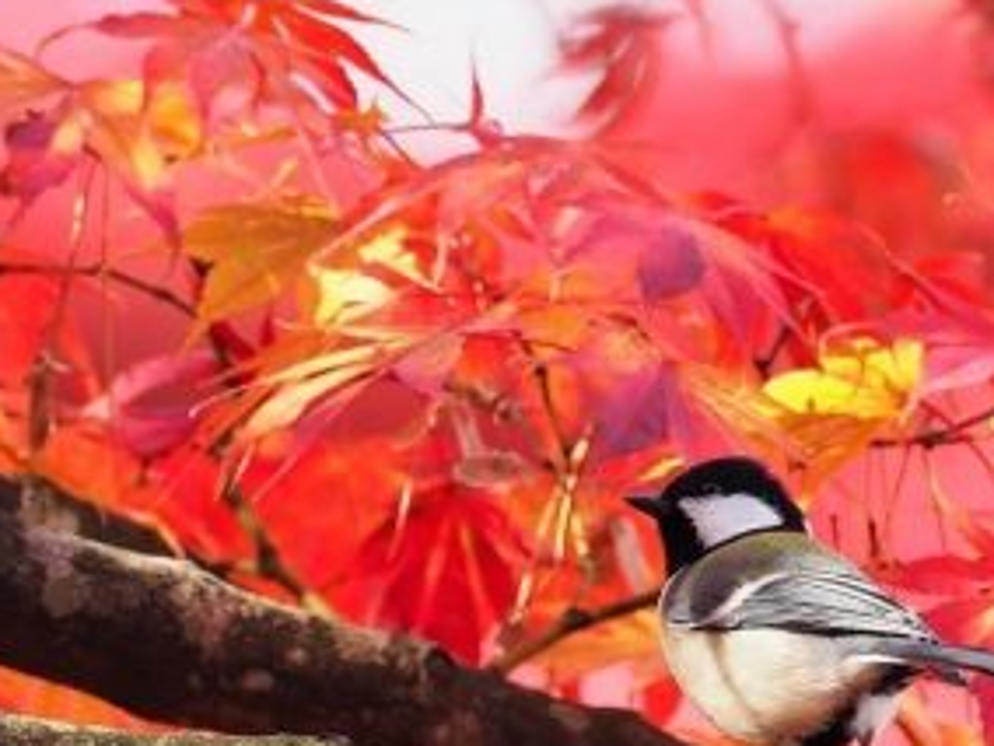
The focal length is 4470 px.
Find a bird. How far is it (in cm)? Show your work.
Position in the image: (785, 625)
Endpoints: (631, 495), (890, 712)
Span in pixels = sqrt((890 - 631)^2 + (712 - 495)^2) = 338 px
True span: about 9.0 cm
Depth = focal length * true span / span in pixels = 4470 * 9.0 / 338 = 119.0 cm
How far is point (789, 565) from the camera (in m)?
1.20
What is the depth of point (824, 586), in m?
1.19
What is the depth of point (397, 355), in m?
1.17
